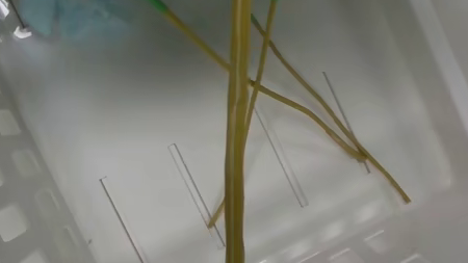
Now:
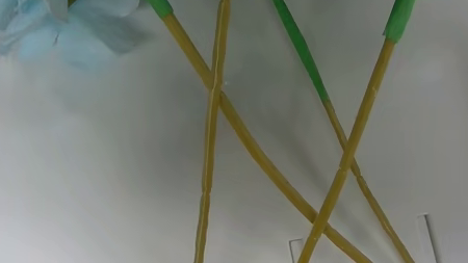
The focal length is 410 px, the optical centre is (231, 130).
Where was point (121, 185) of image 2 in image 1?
[150, 100]
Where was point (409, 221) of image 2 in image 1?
[314, 77]
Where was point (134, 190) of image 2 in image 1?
[159, 101]
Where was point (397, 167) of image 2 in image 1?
[302, 48]
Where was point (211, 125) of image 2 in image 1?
[191, 52]
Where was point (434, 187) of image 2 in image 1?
[324, 54]
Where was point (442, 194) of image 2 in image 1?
[329, 57]
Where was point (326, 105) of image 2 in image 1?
[254, 22]
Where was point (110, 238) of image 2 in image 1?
[154, 130]
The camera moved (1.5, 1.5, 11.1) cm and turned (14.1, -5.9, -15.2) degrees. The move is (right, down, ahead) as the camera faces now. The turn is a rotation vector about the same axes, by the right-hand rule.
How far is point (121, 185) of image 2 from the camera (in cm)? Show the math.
Same point in image 1: (150, 100)
Lens distortion: small
Without the rotation = (150, 100) rotated by (-14.1, 5.9, 15.2) degrees = (190, 186)
Shift in x = 190 - 121 = 69 px
Pixels from centre = 190 - 231 = -41 px
Depth = (focal length · move right - pixels from centre · move ahead) / shift = (410 · 1.5 - (-41) · 11.1) / 69 = (615 - (-455.1)) / 69 = 1070.1 / 69 = 15.5 cm
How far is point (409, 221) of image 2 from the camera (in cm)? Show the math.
Same point in image 1: (314, 77)
Lens distortion: small
Without the rotation = (314, 77) rotated by (-14.1, 5.9, 15.2) degrees = (357, 207)
Shift in x = 357 - 409 = -52 px
Pixels from centre = 357 - 231 = 126 px
Depth = (focal length · move right - pixels from centre · move ahead) / shift = (410 · 1.5 - 126 · 11.1) / (-52) = (615 - 1398.6) / (-52) = -783.6 / (-52) = 15.1 cm
